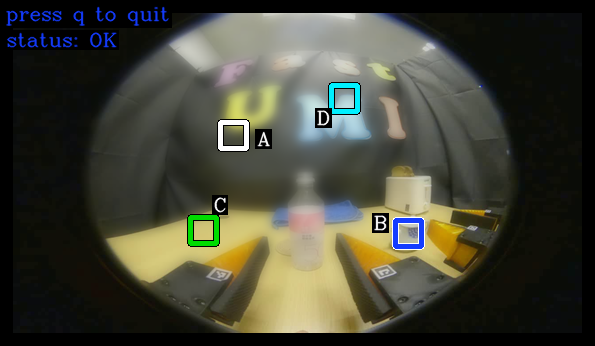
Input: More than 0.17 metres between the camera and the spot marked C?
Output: Yes.
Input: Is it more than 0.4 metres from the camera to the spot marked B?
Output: No.
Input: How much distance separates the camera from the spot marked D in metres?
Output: 0.665
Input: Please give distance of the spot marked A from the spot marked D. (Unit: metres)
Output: 0.660
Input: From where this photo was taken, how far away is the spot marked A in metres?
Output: 0.682
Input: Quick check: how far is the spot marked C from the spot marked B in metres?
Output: 0.622
